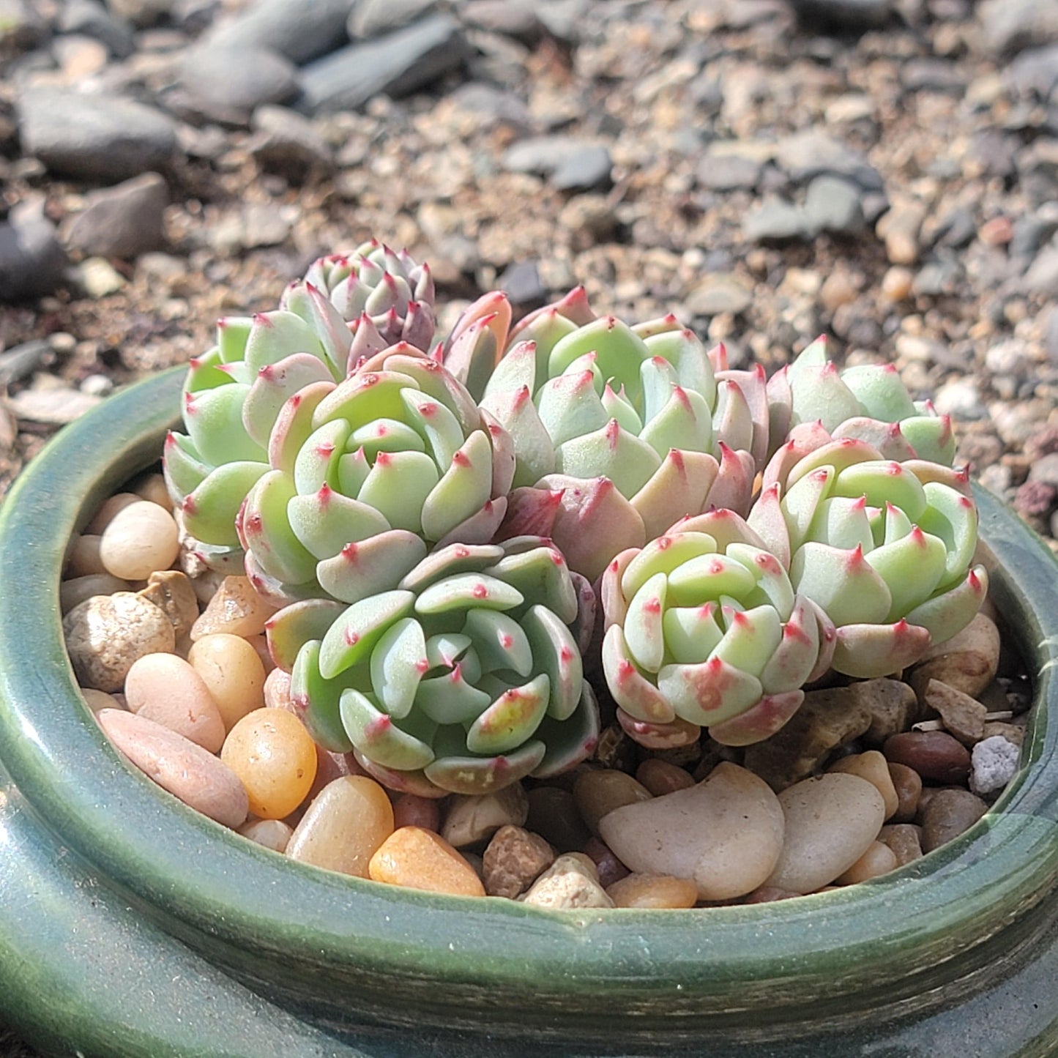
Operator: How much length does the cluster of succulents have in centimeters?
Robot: about 11.0 cm
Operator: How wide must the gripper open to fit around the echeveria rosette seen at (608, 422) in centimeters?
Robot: about 4.8 cm
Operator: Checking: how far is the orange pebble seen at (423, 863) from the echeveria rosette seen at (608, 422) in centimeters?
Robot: about 6.6 cm
